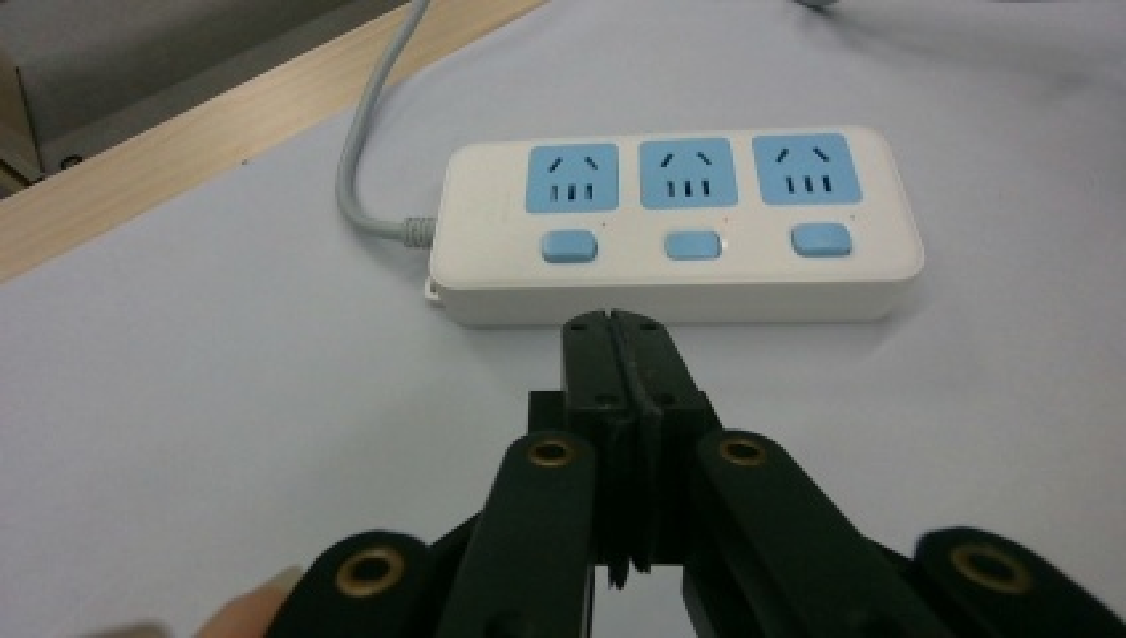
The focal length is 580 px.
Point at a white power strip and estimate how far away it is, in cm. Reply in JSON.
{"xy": [734, 224], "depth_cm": 20.1}
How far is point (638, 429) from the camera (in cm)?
7.8
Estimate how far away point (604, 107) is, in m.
0.282
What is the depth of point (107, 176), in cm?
32.4
